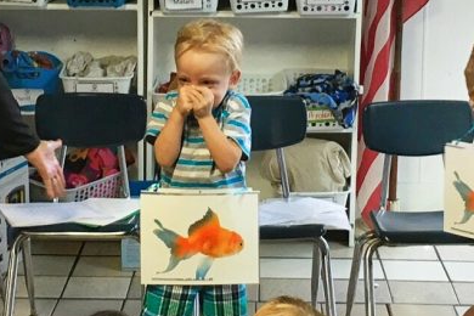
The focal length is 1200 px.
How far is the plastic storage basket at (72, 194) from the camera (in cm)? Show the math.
Opposite edges: (28, 190), (122, 184)
Actual size ≈ 35.9 cm
Size in pixels = √((122 - 28)² + (190 - 184)²) = 94 px
Depth = focal length · actual size / size in pixels = 1200 · 35.9 / 94 = 458.3 cm
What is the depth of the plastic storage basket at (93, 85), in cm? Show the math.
Opposite edges: (62, 85), (131, 85)
Actual size ≈ 27.0 cm
Size in pixels = 131 - 62 = 69 px
Depth = focal length · actual size / size in pixels = 1200 · 27.0 / 69 = 469.6 cm
